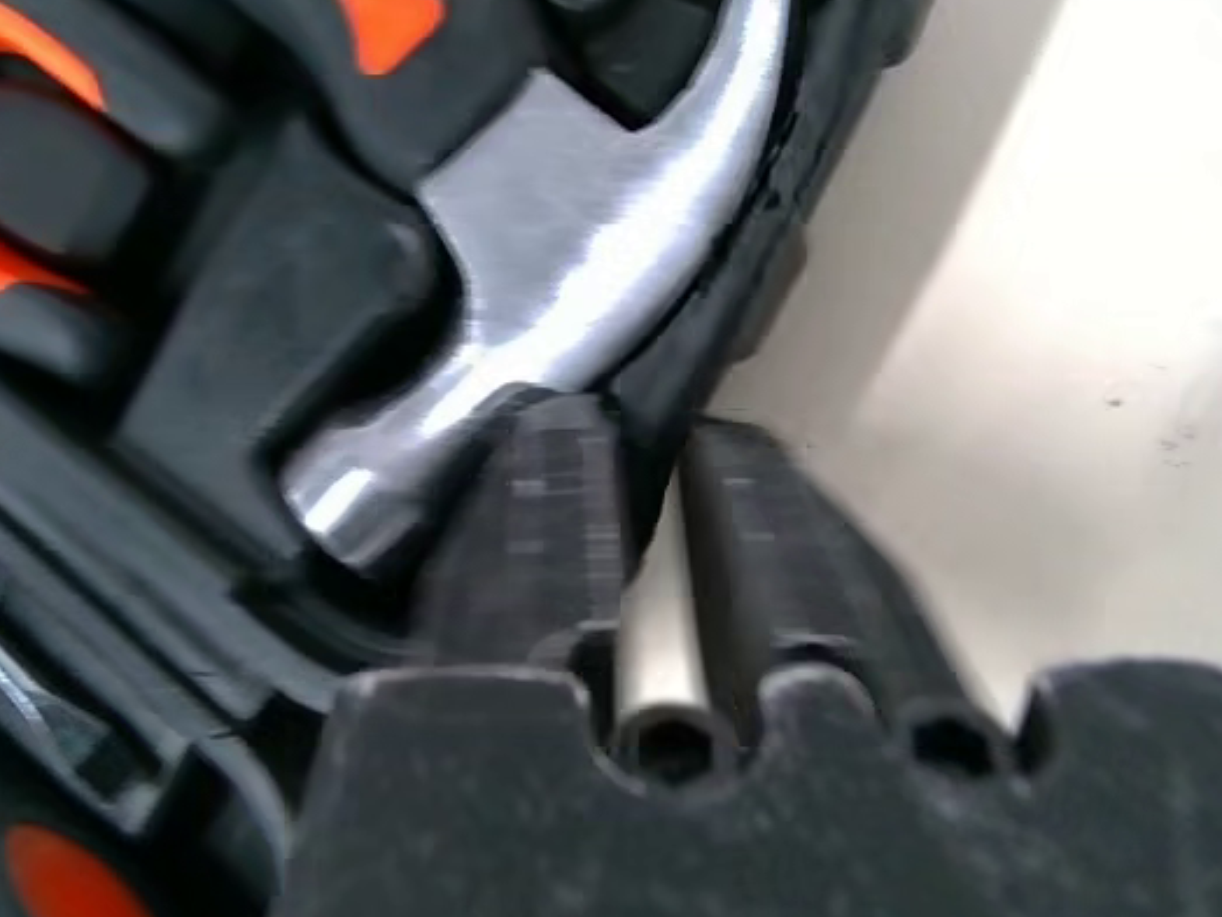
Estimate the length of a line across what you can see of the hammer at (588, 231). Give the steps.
True size ≈ 2.5 cm
Edges: (487, 129), (666, 309)
Size in the image = √((666 − 487)² + (309 − 129)²) = 254 px
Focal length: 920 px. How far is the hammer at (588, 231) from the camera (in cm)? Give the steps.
Distance = focal length × true size / size in the image = 920 × 2.5 / 254 = 9.1 cm
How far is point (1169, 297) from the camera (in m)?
0.11
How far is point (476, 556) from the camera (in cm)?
6.5
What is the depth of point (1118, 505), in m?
0.11
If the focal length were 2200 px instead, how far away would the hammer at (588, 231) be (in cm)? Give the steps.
Distance = focal length × true size / size in the image = 2200 × 2.5 / 254 = 21.7 cm
